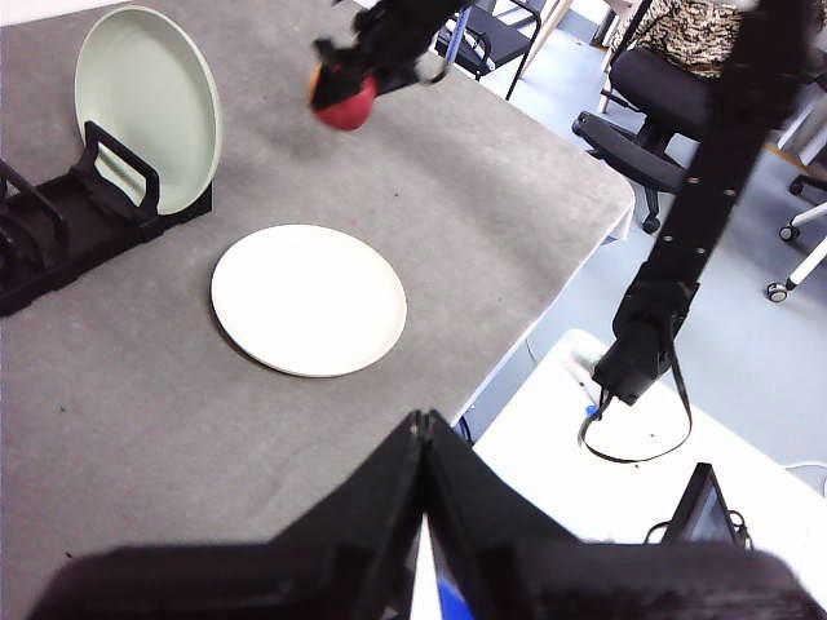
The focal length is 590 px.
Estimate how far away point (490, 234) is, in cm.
78.9
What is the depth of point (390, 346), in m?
0.609
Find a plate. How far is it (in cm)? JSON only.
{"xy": [305, 296], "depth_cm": 62.6}
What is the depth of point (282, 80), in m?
0.871
